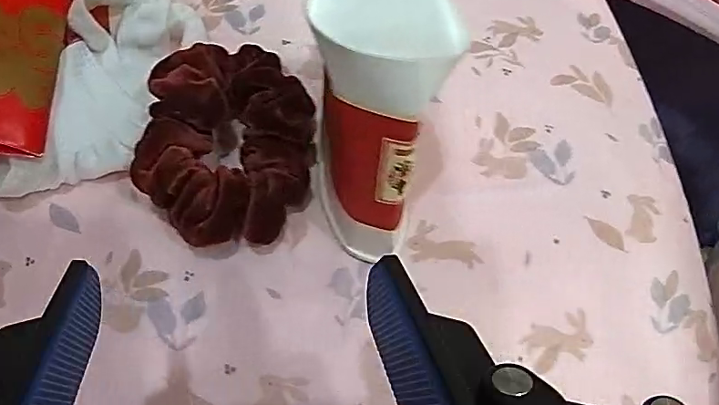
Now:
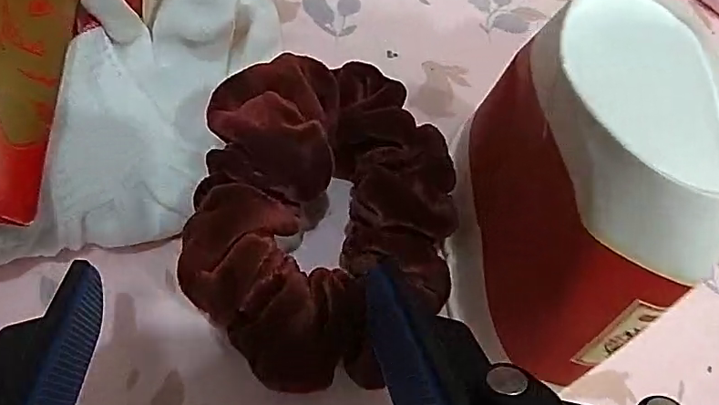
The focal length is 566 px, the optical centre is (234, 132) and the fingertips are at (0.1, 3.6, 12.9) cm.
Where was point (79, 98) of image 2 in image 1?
[70, 85]
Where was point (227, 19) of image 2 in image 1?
[163, 28]
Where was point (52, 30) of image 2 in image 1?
[50, 43]
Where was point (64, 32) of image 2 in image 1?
[58, 44]
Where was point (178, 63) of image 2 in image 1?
[134, 59]
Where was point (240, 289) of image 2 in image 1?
[168, 180]
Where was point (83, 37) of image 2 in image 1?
[70, 47]
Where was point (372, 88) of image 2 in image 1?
[254, 58]
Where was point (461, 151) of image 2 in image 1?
[320, 95]
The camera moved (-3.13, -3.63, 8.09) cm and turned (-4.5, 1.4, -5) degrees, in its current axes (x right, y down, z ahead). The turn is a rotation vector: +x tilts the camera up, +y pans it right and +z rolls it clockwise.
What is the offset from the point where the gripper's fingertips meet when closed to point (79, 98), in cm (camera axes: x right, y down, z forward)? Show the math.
In image 1: (70, 85)
Lens distortion: small
Corrected for the turn = (70, 85) rotated by (4.5, -1.4, 5) degrees = (60, 24)
Disparity in y = 24 − 98 = -74 px
Pixels from centre = 24 − 132 = -108 px
Depth = (focal length × move down − pixels from centre × move ahead) / disparity = (566 × (-3.63) − (-108) × 8.09) / (-74) = (-2054.58 − (-873.72)) / (-74) = -1180.86 / (-74) = 16.0 cm
Right of the camera ≈ -4.5 cm
Down from the camera ≈ -1.0 cm
Offset = (right, down, depth) − fingertips = (-4.5, -1.0, 16.0) − (0.1, 3.6, 12.9) = (-4.6, -4.6, 3.1) cm
Between the fingers? no
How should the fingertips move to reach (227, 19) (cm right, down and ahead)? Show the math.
In image 1: (163, 28)
Lens distortion: small
Corrected for the turn = (163, 28) rotated by (4.5, -1.4, 5) degrees = (159, -26)
Disparity in x = 159 − 227 = -68 px
Pixels from centre = 159 − 234 = -75 px
Depth = (focal length × move right − pixels from centre × move ahead) / disparity = (566 × (-3.13) − (-75) × 8.09) / (-68) = (-1771.58 − (-606.75)) / (-68) = -1164.83 / (-68) = 17.1 cm
Right of the camera = (x − centre x) × depth / focal length = (227 − 234) × 17.1 / 566 = -0.2 cm
Down from the camera = (y − centre y) × depth / focal length = (19 − 132) × 17.1 / 566 = -3.4 cm
Offset = (right, down, depth) − fingertips = (-0.2, -3.4, 17.1) − (0.1, 3.6, 12.9) = (-0.3, -7.0, 4.2) cm
Between the fingers? no
